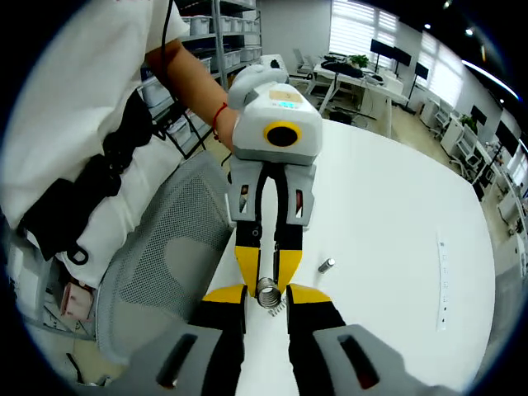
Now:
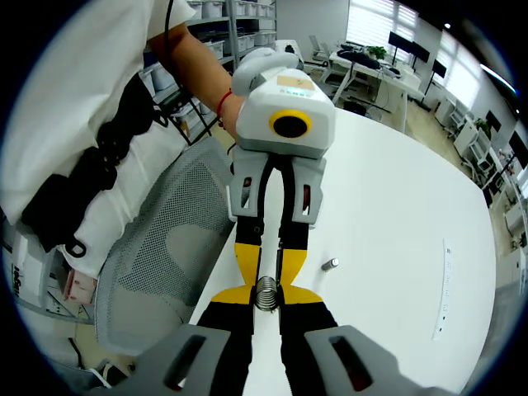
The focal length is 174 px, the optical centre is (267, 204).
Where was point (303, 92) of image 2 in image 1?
[292, 105]
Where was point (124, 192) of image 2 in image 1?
[128, 200]
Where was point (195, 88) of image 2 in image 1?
[189, 103]
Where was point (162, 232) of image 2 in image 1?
[161, 242]
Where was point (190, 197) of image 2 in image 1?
[188, 208]
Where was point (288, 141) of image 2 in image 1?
[280, 150]
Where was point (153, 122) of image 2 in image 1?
[153, 135]
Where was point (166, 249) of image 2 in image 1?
[164, 261]
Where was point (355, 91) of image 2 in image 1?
[340, 101]
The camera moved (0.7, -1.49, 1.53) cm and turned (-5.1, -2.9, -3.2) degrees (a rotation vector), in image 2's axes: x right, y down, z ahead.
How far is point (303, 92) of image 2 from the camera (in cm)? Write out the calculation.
Match in image 1: (292, 105)
Lens distortion: too large to triangulate
Depth by eye ≈ 9.3 cm
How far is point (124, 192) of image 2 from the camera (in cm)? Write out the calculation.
Match in image 1: (128, 200)
Lens distortion: too large to triangulate
Depth by eye ≈ 15.7 cm
